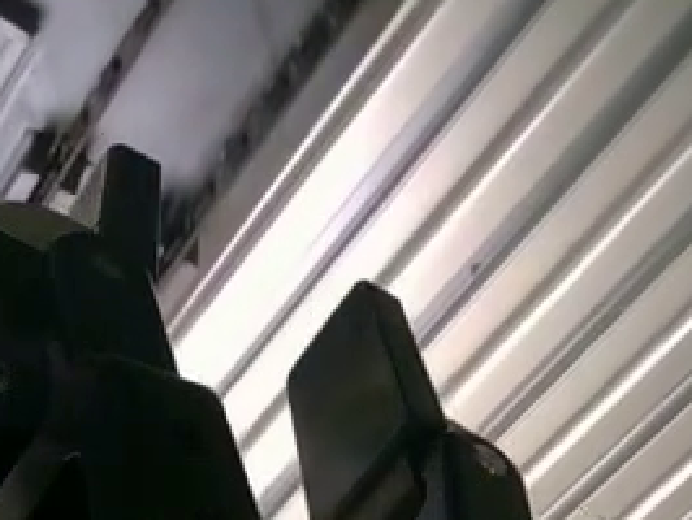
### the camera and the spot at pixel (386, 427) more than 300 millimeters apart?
No.

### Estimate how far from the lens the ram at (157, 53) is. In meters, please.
Around 0.254 meters.

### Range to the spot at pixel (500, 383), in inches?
Around 12.6 inches.

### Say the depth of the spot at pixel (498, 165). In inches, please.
Around 11.3 inches.

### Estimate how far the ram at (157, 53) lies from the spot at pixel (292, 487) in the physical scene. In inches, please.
Around 5.9 inches.

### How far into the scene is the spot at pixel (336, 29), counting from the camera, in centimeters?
Around 25.6 centimeters.

